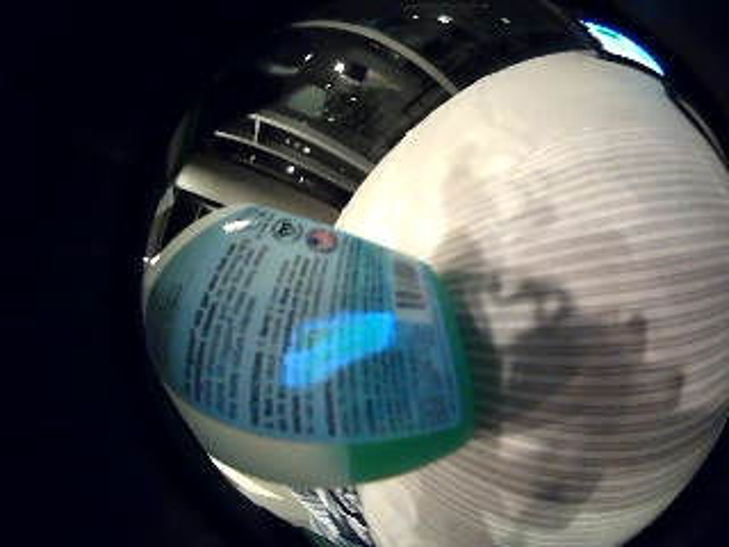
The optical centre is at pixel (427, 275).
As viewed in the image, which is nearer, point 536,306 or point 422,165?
point 536,306

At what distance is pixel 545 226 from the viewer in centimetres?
7.4

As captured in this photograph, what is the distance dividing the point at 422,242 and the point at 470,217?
0.139 ft

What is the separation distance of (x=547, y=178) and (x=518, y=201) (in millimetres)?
23

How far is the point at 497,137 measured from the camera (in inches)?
4.56

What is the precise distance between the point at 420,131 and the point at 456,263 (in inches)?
11.39

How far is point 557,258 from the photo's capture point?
0.217 feet

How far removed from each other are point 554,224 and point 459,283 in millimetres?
58

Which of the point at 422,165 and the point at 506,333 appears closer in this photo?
the point at 506,333

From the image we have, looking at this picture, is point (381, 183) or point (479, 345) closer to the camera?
point (479, 345)

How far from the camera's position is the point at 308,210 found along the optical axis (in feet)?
5.595

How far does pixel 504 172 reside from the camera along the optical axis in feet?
0.332

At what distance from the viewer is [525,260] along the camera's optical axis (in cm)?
7.7

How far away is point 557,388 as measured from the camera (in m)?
0.049

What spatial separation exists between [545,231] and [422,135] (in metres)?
0.264

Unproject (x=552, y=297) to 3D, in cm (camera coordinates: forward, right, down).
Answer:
(6.3, 5.0, 0.9)

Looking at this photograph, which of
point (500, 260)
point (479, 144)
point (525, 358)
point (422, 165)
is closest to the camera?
point (525, 358)

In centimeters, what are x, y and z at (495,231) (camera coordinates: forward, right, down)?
(9.4, 3.6, -2.4)

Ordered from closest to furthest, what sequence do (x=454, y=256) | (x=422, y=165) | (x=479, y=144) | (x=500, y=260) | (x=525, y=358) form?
(x=525, y=358) < (x=500, y=260) < (x=454, y=256) < (x=479, y=144) < (x=422, y=165)

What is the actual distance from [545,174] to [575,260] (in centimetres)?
5.4

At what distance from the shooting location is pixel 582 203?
6.2 centimetres

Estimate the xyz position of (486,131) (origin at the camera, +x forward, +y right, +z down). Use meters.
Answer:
(0.129, 0.053, -0.130)

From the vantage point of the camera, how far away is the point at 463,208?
0.384ft
